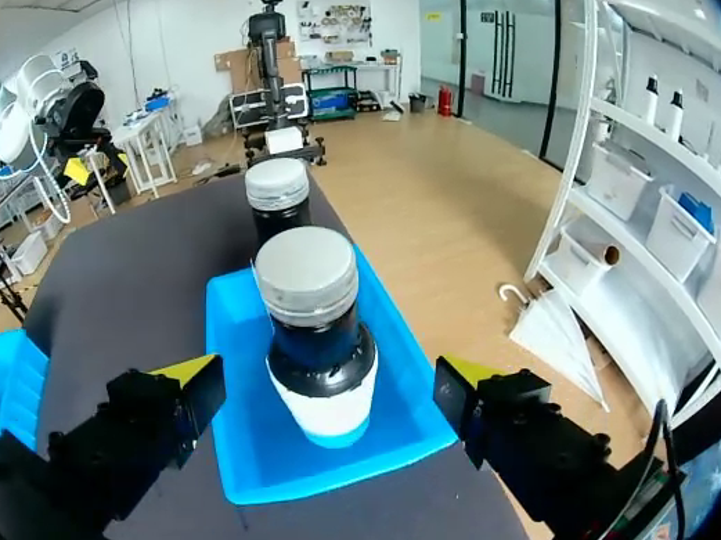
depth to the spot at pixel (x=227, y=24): 2.4m
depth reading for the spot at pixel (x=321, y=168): 2.4m
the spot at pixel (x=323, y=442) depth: 0.2m
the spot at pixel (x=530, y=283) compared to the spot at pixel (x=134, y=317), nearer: the spot at pixel (x=134, y=317)
